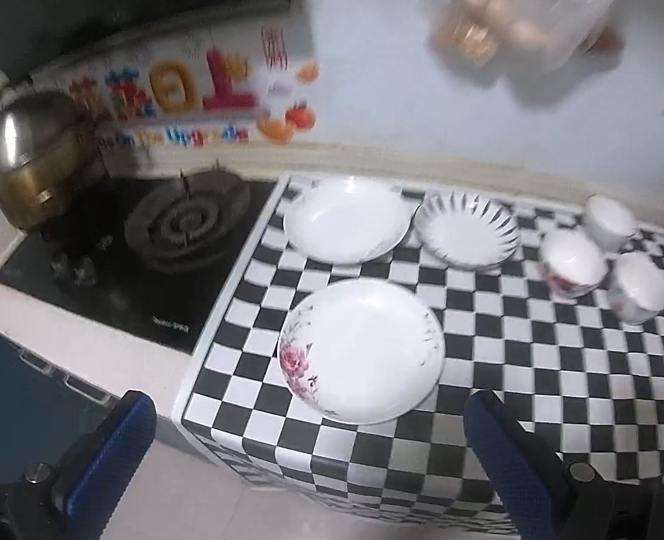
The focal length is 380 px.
Is the distance from the camera to the checkered counter seen at (x=519, y=356) greater than the distance to the striped plate seen at (x=466, y=231)? (Y/N)
N
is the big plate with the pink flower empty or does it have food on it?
it's empty
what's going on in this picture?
a gripper is reaching over a kitchen counter with a black and white checkered cover, where some white dishes sit next to a black stove with a metal pot on it.
Need to know the nearer one: the plain white plate seen at (x=346, y=228) or the flowered plate seen at (x=361, y=350).
the flowered plate
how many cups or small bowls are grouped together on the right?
there are three of them.
Report the point-to-point distance between the checkered counter seen at (x=519, y=356) and the striped plate seen at (x=466, y=231).
9.3in
